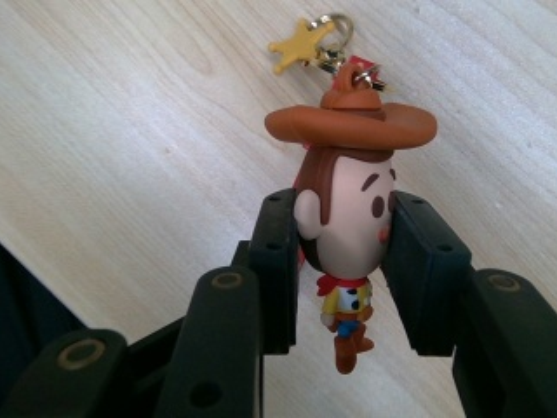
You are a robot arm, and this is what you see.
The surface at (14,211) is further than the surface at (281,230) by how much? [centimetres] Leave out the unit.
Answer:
11.4
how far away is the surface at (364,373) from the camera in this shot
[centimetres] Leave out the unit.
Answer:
17.5
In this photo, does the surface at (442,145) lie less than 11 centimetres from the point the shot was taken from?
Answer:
nope
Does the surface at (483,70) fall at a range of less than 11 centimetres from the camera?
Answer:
nope
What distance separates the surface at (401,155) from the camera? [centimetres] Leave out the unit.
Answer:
16.2
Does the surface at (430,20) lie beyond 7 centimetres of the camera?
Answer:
yep
